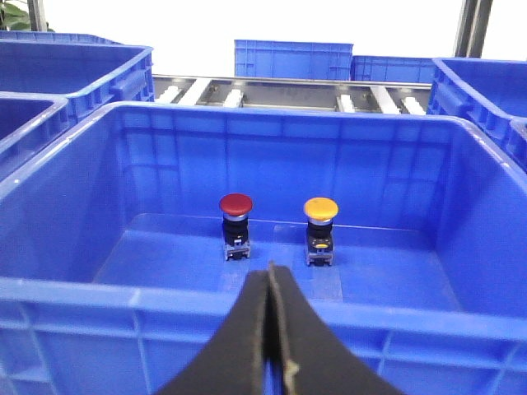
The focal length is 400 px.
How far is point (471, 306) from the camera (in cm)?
40.4
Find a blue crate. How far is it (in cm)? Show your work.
Position in the image: (275, 59)
Edges: (235, 57), (350, 62)
Size in the image = √((350 − 235)² + (62 − 57)²) = 115 px
Physical size ≈ 41.7 cm
Distance = focal length × physical size / size in the image = 400 × 41.7 / 115 = 145.0 cm
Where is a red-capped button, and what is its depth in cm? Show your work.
Position in the image: (235, 205)
Edges: (220, 204), (252, 204)
Size in the image = 252 − 220 = 32 px
Physical size ≈ 3.7 cm
Distance = focal length × physical size / size in the image = 400 × 3.7 / 32 = 46.2 cm
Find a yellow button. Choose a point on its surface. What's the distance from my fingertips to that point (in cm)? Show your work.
Where the fingertips would meet: pixel (271, 299), depth ≈ 11.7 cm
Yellow button: pixel (321, 209), depth ≈ 45.4 cm
Forward = object depth − fingertip depth = 45.4 − 11.7 = 33.7 cm
Right of the fingertips ≈ 6.5 cm
Down from the fingertips ≈ -0.8 cm
Straight-line distance = √(forward² + right² + down²) = √(33.7² + 6.5² + (-0.8)²) = 34.3 cm
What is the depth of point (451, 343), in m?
0.22
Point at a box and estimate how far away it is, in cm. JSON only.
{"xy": [123, 80], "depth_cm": 64.7}
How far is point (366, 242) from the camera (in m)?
0.52
